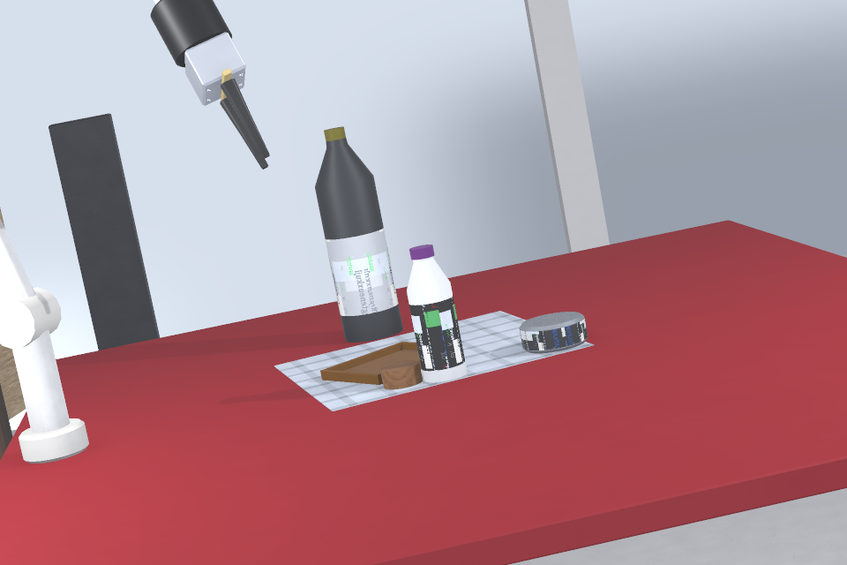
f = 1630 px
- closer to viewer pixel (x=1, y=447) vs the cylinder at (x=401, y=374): the cylinder at (x=401, y=374)
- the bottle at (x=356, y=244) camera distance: 235 cm
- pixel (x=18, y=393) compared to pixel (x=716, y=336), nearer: pixel (x=716, y=336)
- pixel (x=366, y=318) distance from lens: 237 cm
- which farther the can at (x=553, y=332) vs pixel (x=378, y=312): pixel (x=378, y=312)
